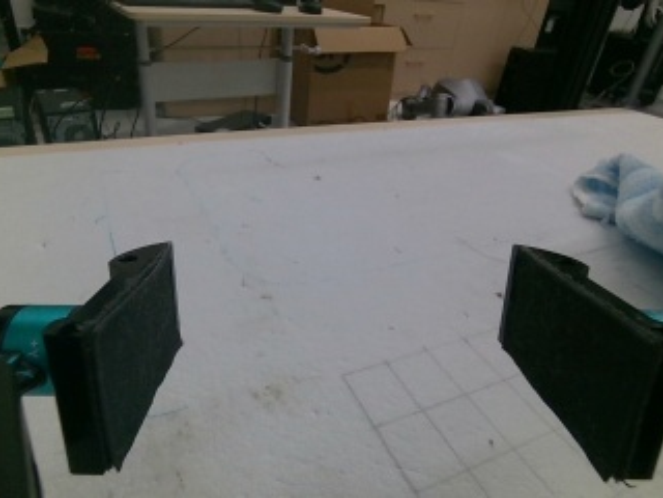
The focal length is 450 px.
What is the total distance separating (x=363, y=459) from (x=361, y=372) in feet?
0.118

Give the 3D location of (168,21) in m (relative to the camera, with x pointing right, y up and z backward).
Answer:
(-0.453, 0.633, -1.208)

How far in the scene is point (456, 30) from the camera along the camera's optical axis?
9.219 ft

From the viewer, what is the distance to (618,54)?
3.449 meters

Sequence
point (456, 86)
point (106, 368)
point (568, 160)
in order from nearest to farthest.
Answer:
point (106, 368)
point (568, 160)
point (456, 86)

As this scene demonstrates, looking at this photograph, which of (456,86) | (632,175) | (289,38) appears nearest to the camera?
(632,175)

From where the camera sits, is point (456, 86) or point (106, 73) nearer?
point (106, 73)

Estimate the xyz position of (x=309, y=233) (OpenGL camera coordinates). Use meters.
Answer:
(-0.013, 0.009, -0.257)

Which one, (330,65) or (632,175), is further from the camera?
(330,65)

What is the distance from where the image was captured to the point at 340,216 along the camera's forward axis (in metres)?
0.279

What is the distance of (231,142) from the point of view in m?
0.372

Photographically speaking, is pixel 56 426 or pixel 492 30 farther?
pixel 492 30

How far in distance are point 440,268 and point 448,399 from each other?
8.7cm

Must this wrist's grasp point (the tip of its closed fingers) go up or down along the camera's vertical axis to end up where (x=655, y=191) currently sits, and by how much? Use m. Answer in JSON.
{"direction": "up", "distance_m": 0.040}

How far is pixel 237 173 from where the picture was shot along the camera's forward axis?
12.56 inches

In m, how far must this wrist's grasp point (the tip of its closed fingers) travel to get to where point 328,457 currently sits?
0.065

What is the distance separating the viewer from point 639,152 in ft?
1.504

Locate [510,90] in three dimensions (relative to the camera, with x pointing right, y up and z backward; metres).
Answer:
(1.112, 0.991, -2.886)

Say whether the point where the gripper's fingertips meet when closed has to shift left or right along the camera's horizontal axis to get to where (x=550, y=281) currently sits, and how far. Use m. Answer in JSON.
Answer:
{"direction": "right", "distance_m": 0.037}

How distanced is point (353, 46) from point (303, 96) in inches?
13.57

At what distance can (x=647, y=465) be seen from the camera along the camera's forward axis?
6.6 cm

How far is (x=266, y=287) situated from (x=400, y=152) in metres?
0.224

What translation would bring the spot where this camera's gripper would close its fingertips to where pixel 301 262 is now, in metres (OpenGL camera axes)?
(-0.017, -0.001, -0.118)

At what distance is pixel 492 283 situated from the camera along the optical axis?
0.235 metres

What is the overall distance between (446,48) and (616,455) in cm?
312.0

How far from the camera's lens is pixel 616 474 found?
0.221ft

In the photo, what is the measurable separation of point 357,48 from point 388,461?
7.779 feet
